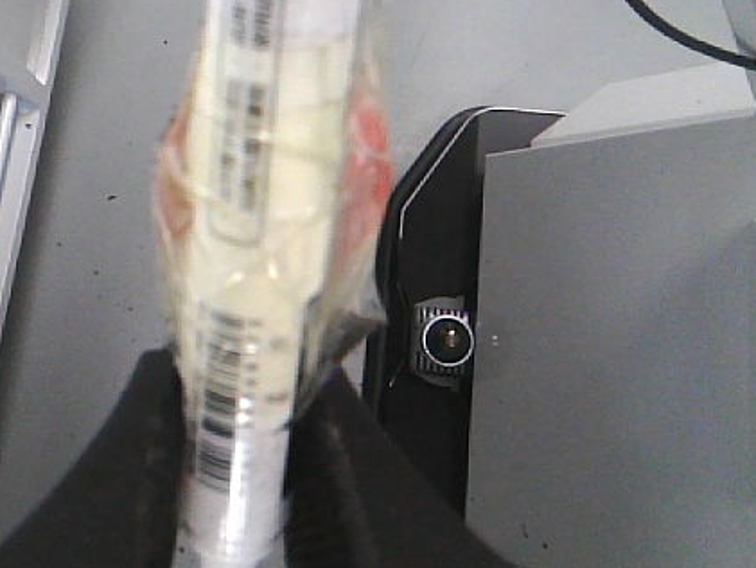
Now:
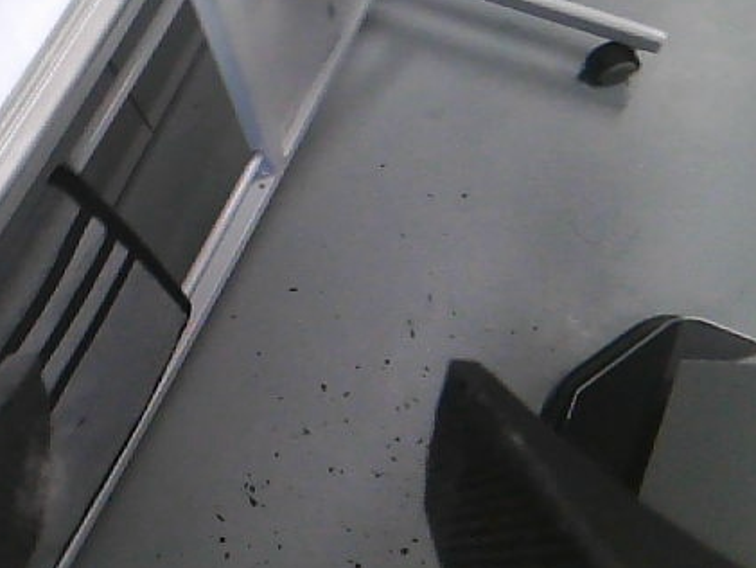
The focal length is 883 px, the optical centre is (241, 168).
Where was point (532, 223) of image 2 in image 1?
hidden
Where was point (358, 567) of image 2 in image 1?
hidden
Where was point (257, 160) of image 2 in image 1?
[11, 102]
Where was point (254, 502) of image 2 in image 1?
hidden
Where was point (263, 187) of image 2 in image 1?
[30, 126]
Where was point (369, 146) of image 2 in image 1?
[146, 24]
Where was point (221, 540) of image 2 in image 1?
hidden
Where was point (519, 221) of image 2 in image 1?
hidden
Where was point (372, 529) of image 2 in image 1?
hidden
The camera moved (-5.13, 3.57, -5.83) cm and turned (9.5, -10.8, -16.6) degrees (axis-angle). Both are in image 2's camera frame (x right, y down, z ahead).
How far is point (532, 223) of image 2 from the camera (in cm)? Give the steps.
Same point in image 1: hidden, so can't triangulate
Depth: about 111.0 cm
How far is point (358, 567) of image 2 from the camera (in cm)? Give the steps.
Same point in image 1: hidden, so can't triangulate
Depth: about 99.0 cm
